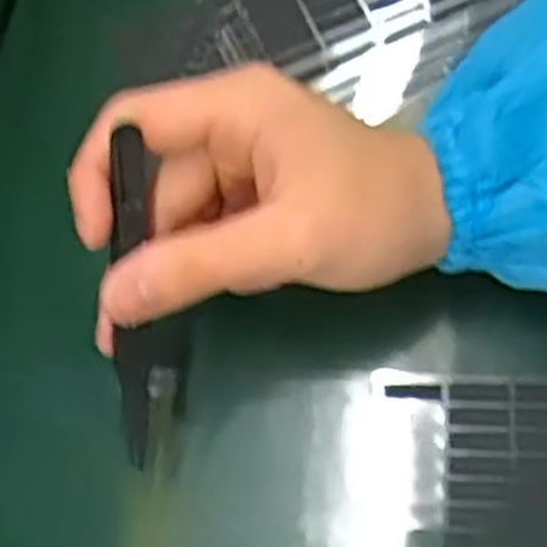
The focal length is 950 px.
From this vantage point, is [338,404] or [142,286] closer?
[142,286]

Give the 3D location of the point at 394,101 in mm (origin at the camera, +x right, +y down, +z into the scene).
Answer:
(52, -73, 397)

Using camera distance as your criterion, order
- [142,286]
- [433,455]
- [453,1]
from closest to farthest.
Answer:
[142,286] < [433,455] < [453,1]

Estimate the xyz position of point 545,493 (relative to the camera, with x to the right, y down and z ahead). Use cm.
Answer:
(9.7, 7.8, 33.2)

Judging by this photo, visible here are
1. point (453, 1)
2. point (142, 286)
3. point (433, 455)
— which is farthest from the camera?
point (453, 1)

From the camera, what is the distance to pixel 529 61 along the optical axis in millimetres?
309

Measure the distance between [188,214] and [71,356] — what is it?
0.254 ft

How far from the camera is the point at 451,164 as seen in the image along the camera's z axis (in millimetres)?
308

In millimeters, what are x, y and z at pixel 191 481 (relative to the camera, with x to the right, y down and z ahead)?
(-29, 74, 349)

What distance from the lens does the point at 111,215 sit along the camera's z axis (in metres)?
0.294

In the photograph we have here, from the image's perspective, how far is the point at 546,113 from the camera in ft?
0.987

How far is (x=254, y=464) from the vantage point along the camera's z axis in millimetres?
351

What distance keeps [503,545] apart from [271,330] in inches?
4.54

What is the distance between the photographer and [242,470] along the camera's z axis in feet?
1.151

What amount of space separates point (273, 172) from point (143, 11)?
0.179 metres

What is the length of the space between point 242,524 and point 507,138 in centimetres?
16.5

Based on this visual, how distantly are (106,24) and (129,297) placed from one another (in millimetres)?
193

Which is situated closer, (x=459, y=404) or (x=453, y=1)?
(x=459, y=404)

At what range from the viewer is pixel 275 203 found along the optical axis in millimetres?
298

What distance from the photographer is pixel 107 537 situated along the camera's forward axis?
34.6 centimetres

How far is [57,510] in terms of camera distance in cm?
34.9
